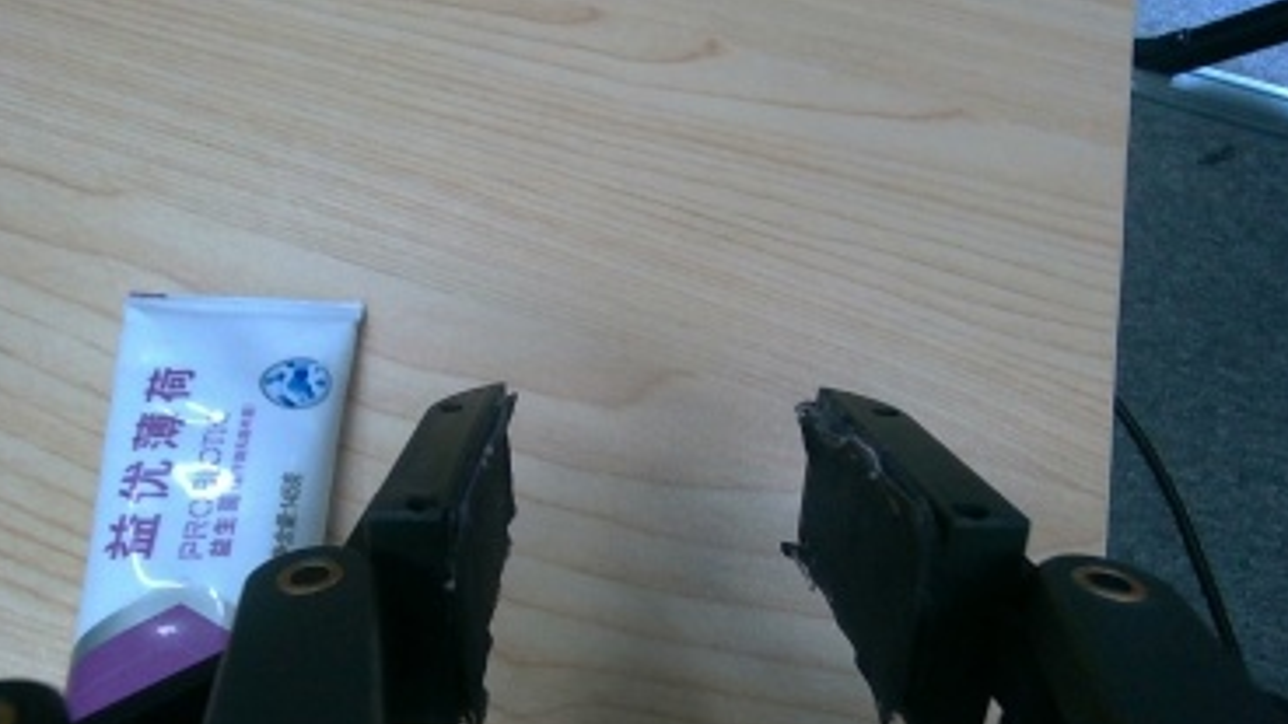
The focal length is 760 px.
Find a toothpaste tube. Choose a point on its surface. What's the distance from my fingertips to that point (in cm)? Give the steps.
Where the fingertips would meet: pixel (643, 460), depth: about 11.2 cm
Toothpaste tube: pixel (236, 362), depth: about 14.6 cm
Ahead = object depth - fingertip depth = 14.6 - 11.2 = 3.4 cm
Right of the fingertips: about -7.5 cm
Down from the fingertips: about -1.7 cm
Distance = sqrt(ahead^2 + right^2 + down^2) = sqrt(3.4^2 + (-7.5)^2 + (-1.7)^2) = 8.4 cm
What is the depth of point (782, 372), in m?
0.16
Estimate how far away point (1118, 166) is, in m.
0.19
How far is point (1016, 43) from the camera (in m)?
0.20
